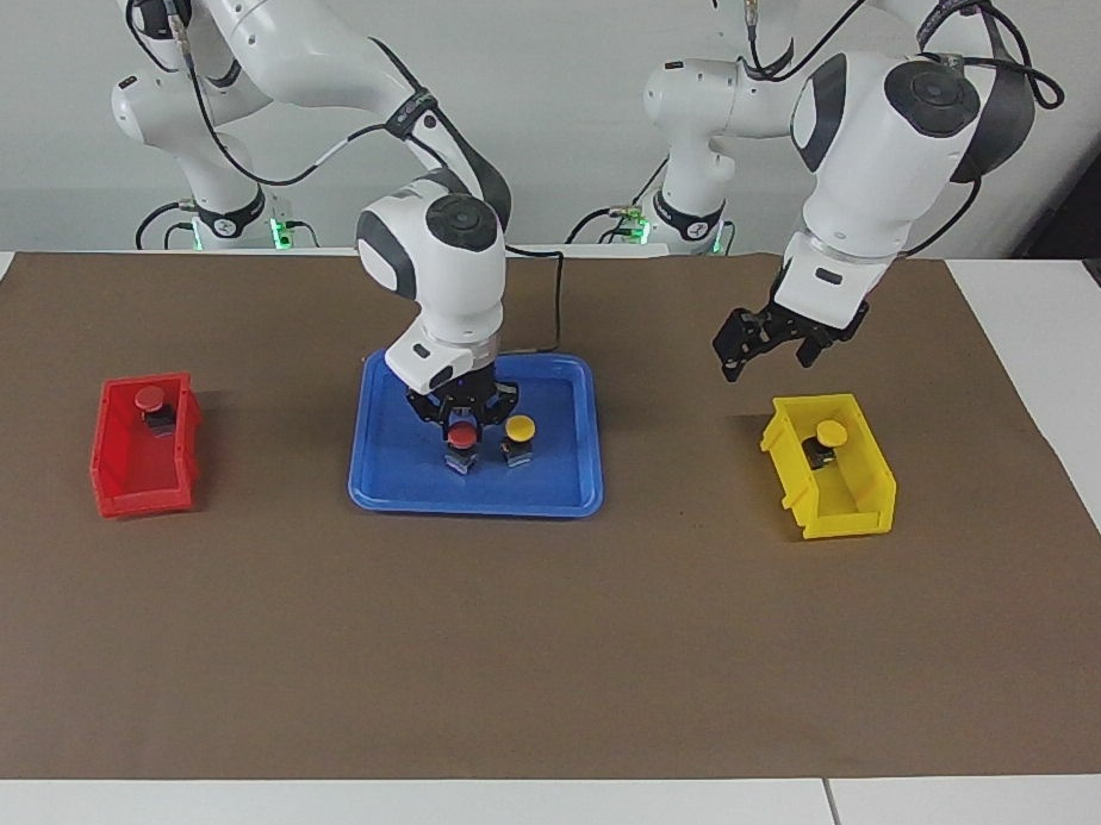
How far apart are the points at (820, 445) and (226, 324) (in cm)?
88.0
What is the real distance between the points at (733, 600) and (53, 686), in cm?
80.5
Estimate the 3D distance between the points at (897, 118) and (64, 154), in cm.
181.8
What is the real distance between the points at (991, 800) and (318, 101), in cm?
103.8
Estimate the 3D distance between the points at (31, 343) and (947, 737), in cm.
131.5
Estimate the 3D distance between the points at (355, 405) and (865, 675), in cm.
72.0
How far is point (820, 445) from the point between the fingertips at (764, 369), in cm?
23.7
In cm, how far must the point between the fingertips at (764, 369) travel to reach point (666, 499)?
24.6
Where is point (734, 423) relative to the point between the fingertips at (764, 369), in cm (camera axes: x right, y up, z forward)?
5.5, -6.8, 23.4
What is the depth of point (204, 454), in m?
1.00
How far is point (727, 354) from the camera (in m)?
0.74
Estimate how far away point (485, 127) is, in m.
1.76
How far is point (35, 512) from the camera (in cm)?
95.1
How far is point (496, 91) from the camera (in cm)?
168.6
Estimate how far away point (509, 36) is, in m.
1.58
